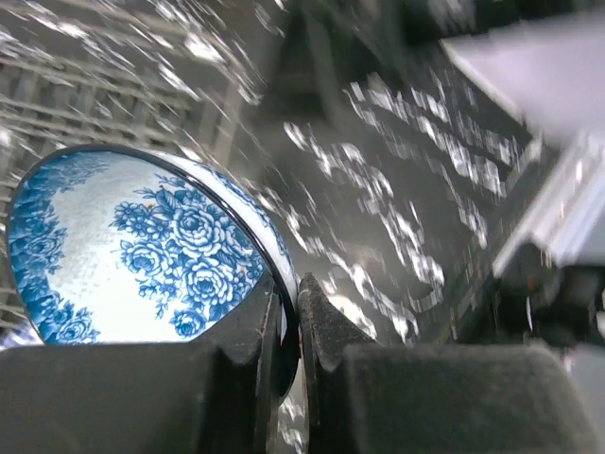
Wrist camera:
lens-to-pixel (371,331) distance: 42.6 cm
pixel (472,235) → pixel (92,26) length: 52.0 cm
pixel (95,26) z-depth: 41.4 cm
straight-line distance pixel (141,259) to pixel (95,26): 38.2 cm
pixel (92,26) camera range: 41.3 cm
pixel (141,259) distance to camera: 16.6 cm
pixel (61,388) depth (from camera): 3.1 cm
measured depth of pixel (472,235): 47.7 cm
